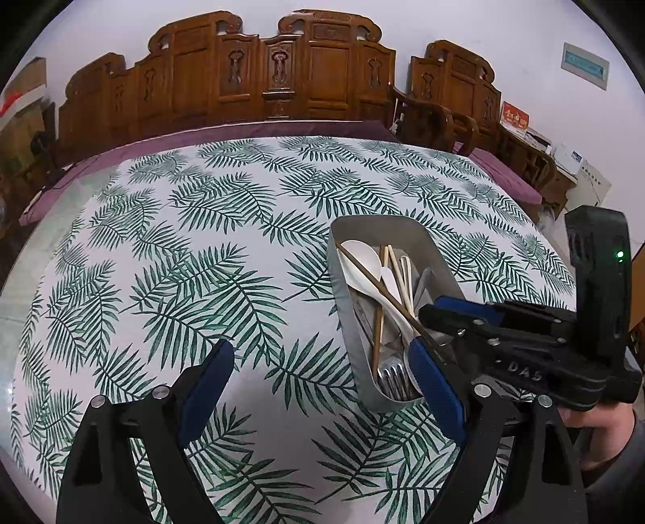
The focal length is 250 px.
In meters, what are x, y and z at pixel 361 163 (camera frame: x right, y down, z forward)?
(0.088, -0.247, 0.508)

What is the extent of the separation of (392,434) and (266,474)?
0.379ft

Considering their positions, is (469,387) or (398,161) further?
(398,161)

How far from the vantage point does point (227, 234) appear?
326 mm

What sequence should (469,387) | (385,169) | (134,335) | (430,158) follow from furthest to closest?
(430,158), (385,169), (134,335), (469,387)

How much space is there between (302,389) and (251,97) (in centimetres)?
128.0

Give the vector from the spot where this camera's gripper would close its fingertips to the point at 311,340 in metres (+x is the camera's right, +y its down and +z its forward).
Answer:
(-0.010, 0.031, 0.110)

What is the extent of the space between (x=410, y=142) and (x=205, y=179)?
2.860 feet

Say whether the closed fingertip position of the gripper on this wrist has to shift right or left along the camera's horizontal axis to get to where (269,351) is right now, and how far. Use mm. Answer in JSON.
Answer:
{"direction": "left", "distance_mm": 51}

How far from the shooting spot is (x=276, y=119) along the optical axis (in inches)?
41.34

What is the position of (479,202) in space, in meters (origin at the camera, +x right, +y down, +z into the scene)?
(0.363, -0.165, 0.473)

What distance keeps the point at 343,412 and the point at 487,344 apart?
0.14m

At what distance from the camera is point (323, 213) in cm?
37.5

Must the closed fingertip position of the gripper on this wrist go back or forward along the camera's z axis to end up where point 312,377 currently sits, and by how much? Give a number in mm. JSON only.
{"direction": "forward", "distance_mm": 86}

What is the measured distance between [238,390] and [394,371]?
14.7cm

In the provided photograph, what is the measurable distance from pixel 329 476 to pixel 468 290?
0.933ft

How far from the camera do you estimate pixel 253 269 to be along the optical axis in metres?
0.29

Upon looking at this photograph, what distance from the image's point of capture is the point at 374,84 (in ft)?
3.28

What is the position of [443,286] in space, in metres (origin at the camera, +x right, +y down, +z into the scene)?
(0.137, 0.014, 0.258)

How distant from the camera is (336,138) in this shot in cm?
60.3

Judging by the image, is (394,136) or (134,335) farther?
(394,136)

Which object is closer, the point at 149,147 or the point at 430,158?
the point at 430,158

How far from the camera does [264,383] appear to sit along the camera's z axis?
0.21 meters

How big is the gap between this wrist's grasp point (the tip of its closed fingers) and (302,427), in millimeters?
113

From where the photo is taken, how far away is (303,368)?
221mm

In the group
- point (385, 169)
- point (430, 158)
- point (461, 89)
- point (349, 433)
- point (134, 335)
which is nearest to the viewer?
point (349, 433)

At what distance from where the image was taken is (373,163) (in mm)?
514
